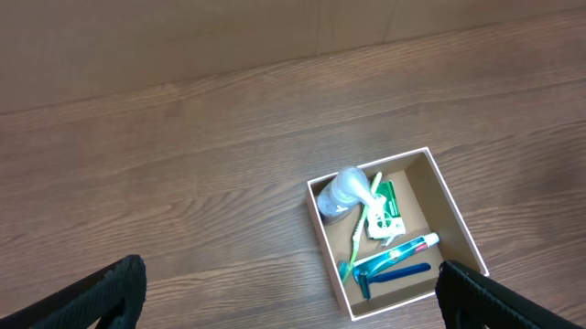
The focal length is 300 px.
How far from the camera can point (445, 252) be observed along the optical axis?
1.519 ft

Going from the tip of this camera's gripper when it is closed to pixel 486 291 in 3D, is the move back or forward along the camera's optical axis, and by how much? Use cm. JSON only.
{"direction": "back", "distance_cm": 2.3}

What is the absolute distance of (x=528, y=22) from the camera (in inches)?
24.98

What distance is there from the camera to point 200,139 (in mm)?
557

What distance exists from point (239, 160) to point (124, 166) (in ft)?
0.70

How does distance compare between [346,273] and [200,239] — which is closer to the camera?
[346,273]

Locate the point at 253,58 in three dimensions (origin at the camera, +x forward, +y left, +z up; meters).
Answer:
(0.579, 0.081, 0.210)

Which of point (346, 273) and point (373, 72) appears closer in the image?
point (346, 273)

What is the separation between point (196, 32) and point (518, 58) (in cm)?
63.3

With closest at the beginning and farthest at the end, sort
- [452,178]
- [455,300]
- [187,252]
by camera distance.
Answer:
1. [455,300]
2. [187,252]
3. [452,178]

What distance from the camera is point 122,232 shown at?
501mm

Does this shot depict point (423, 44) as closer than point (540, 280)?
No

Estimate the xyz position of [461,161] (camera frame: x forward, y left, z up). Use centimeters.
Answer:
(53.2, -30.1, 0.8)

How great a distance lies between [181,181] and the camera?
53.0 cm

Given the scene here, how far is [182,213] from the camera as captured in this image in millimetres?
510

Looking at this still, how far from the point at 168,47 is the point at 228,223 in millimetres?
320

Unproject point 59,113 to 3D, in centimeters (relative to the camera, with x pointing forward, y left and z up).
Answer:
(58.1, 46.3, 10.3)

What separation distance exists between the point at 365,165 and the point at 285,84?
262 mm

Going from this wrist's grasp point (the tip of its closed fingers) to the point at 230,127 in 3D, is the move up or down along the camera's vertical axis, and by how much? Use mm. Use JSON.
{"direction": "up", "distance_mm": 106}

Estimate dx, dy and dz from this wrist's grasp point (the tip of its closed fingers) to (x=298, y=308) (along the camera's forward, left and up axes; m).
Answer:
(0.361, -0.008, -0.187)

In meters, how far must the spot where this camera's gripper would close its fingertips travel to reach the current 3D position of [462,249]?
0.41

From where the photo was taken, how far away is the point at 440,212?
44.2cm

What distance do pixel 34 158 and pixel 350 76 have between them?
62.3 cm

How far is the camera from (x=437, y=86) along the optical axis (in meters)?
0.58

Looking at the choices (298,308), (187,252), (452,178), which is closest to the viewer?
(298,308)

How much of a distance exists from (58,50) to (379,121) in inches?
21.82

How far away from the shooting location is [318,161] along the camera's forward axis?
538mm
